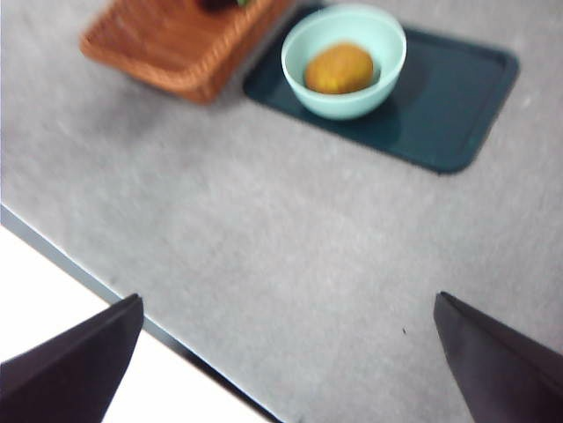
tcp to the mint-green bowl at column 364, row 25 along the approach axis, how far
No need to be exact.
35 cm
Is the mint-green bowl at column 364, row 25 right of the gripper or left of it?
Right
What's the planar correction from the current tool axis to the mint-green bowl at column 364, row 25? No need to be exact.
Right: 8 cm, then up: 10 cm
